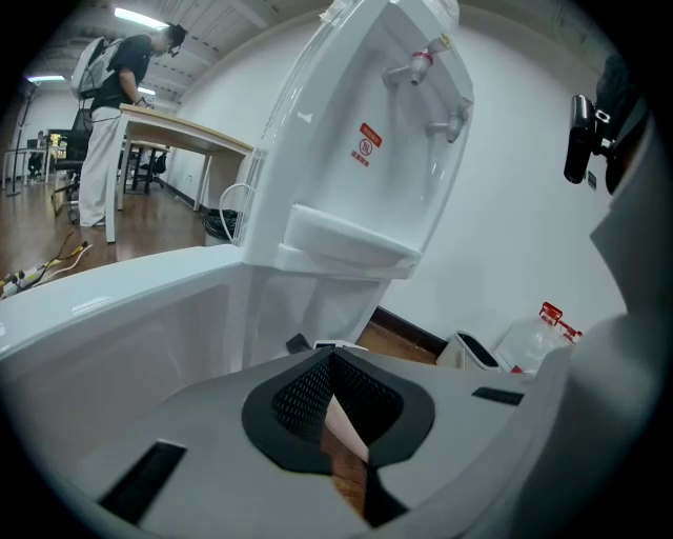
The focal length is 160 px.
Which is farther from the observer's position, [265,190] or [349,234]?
[349,234]

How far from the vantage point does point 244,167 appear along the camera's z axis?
102.6 cm

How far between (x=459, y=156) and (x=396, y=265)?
0.243 m

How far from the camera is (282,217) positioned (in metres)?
0.120

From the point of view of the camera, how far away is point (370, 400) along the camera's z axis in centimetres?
6.6

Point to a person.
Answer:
(110, 116)

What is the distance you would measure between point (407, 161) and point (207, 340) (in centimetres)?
32.6

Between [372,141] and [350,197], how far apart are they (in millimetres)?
71

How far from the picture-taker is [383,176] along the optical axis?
0.588 feet

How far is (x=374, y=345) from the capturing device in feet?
2.206

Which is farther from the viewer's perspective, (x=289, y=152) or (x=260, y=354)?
(x=260, y=354)

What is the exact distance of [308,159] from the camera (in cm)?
11.7

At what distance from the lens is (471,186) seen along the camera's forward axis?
1.823ft

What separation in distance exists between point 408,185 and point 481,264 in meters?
0.704

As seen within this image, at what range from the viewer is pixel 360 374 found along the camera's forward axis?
7.4 centimetres

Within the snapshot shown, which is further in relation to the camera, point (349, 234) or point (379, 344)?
point (379, 344)

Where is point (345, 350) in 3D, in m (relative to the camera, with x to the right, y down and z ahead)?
(0.008, 0.054, 0.097)

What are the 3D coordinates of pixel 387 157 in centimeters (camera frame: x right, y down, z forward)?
(6.7, -13.8, 16.9)
